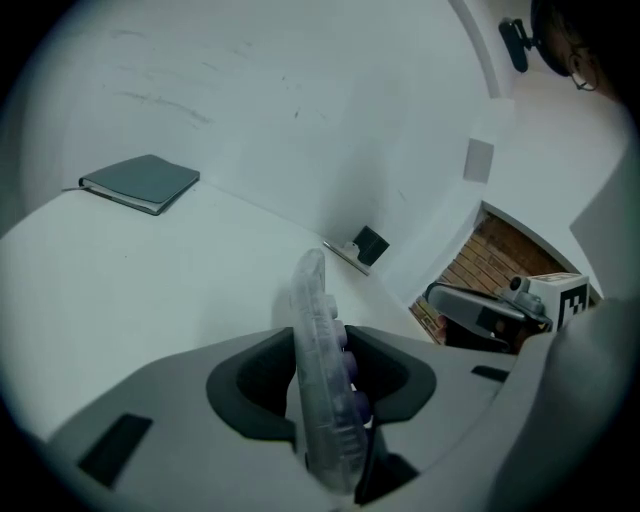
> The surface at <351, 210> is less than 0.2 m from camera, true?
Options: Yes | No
No
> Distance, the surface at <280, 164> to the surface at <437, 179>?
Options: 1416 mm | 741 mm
741 mm
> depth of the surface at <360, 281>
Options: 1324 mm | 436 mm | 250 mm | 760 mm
436 mm
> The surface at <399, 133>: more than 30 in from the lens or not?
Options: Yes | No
No
